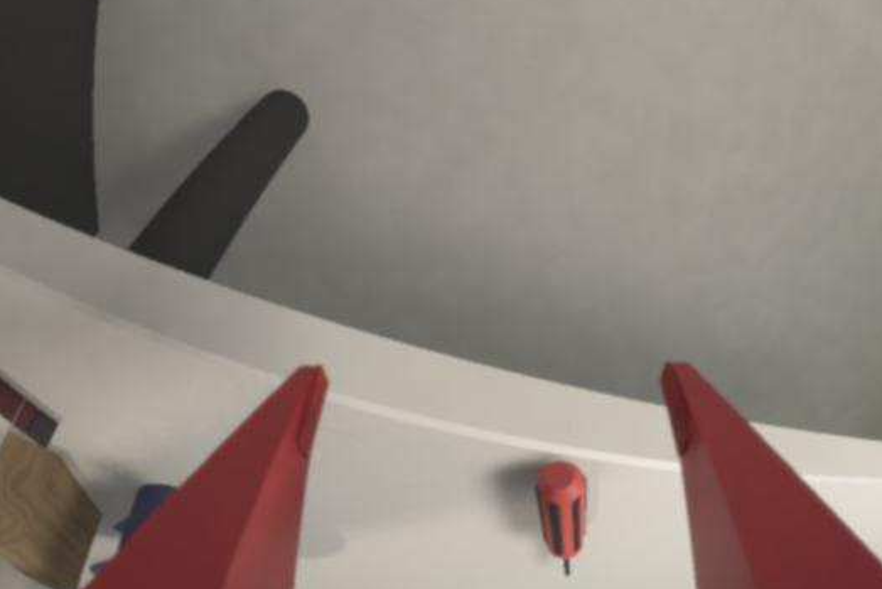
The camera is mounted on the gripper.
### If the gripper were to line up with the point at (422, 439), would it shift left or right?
left

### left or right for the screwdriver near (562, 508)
right

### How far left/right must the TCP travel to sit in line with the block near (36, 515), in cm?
left 21.7 cm

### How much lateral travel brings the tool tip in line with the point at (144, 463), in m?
left 0.150 m

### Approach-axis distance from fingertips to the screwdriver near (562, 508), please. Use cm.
0.9 cm

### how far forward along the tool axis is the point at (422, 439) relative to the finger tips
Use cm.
2.4 cm

